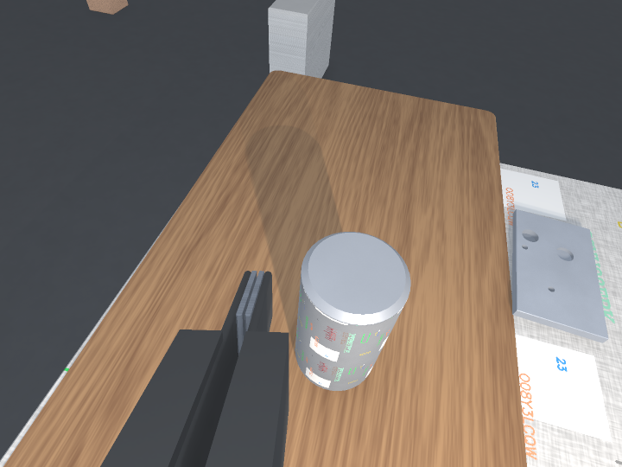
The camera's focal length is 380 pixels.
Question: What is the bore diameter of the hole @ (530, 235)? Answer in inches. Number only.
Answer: 0.7

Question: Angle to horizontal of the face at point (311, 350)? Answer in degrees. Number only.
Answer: 90

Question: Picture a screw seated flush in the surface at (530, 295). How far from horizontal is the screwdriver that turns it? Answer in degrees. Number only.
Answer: 90

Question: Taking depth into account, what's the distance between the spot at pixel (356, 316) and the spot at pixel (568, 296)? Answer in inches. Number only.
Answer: 10.5

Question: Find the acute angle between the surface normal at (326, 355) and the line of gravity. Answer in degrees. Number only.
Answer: 90

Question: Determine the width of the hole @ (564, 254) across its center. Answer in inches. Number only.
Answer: 0.7

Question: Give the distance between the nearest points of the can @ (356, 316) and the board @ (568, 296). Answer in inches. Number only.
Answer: 5.5

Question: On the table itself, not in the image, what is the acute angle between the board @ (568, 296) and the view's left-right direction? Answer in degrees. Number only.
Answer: 71

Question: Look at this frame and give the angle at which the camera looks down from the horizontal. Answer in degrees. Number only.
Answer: 50

